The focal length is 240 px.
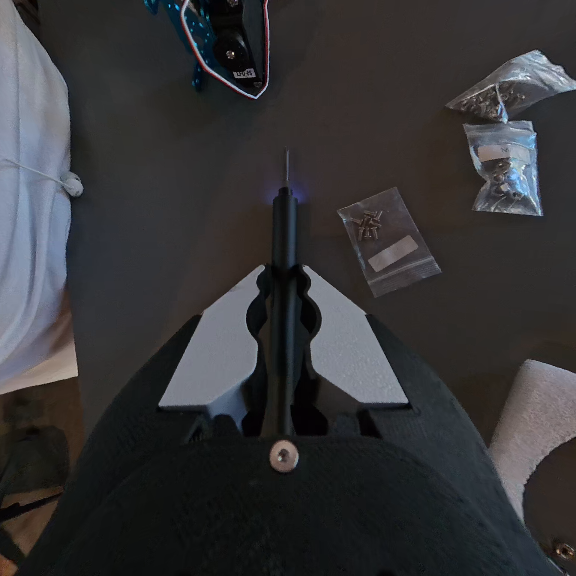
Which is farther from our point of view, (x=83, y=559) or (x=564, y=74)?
(x=564, y=74)

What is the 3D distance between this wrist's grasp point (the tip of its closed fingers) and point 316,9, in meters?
0.20

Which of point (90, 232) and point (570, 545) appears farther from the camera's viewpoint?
point (90, 232)

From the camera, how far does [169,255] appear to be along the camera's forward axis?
0.18 metres

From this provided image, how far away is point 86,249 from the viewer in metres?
0.19

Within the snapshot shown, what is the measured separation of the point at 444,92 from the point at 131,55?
0.26 m

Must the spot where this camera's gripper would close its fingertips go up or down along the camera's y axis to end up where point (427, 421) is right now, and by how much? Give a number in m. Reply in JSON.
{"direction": "down", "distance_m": 0.046}

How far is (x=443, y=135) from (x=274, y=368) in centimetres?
18.2

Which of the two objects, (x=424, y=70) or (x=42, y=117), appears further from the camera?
(x=42, y=117)

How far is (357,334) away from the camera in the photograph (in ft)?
0.28

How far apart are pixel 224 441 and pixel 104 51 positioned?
33.0 cm

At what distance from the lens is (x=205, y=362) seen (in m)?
0.07

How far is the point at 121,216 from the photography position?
19.2 cm

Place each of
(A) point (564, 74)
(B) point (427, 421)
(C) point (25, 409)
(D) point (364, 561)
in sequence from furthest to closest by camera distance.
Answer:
(C) point (25, 409) → (A) point (564, 74) → (B) point (427, 421) → (D) point (364, 561)

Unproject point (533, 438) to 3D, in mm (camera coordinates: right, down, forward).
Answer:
(120, 74, 118)

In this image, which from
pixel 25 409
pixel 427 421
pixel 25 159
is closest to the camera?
pixel 427 421

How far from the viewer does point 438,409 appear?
0.06 meters

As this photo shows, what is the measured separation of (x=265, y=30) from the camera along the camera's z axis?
0.16 metres

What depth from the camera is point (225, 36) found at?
0.14 metres

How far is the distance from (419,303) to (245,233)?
0.12 metres

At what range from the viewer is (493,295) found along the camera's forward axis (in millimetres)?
139

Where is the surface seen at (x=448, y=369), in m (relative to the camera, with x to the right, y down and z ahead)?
(0.092, 0.047, 0.139)

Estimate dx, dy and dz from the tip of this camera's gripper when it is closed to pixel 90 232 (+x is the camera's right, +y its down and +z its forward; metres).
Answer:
(-0.158, -0.031, 0.042)

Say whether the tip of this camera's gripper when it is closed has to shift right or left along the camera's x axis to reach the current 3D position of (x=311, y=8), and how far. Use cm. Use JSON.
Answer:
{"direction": "right", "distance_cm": 1.9}

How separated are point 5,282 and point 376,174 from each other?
0.830 feet

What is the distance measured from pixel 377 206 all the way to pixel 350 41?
0.416 feet

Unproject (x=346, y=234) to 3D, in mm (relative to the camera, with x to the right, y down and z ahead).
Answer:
(39, -35, 159)
